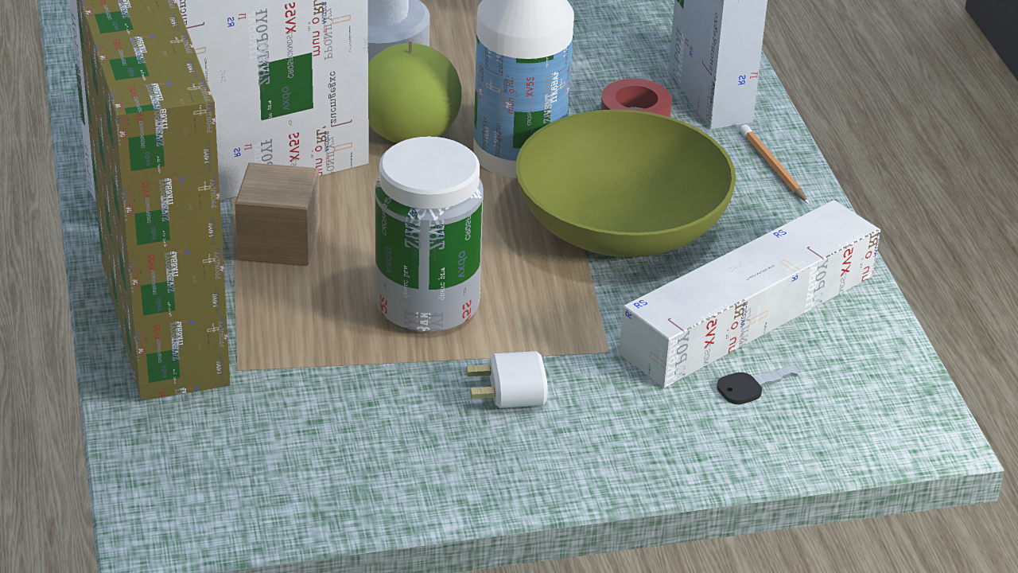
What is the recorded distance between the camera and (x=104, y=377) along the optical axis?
4.729 ft

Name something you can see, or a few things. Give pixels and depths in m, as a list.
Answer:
- pencil [773, 162]: 1.648 m
- bowl [625, 181]: 1.624 m

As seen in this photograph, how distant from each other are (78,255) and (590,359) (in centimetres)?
36.1

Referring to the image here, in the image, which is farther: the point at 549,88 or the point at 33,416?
the point at 33,416

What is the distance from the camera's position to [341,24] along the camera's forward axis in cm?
155.8

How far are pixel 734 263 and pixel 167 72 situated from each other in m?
0.401

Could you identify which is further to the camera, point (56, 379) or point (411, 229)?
point (56, 379)

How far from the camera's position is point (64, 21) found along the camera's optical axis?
178.3cm

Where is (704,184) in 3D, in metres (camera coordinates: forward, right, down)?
(1.599, 0.138, -0.072)

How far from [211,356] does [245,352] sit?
0.162ft

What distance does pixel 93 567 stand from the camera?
7.876 ft

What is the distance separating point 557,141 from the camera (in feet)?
5.298

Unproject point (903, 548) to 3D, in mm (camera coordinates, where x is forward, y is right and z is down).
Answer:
(2464, 431, 286)

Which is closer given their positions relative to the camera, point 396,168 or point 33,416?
point 396,168

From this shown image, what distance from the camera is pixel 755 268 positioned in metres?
1.488

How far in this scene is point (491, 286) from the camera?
153.0 cm

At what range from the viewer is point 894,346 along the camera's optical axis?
1.493 meters

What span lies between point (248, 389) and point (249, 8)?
264 millimetres
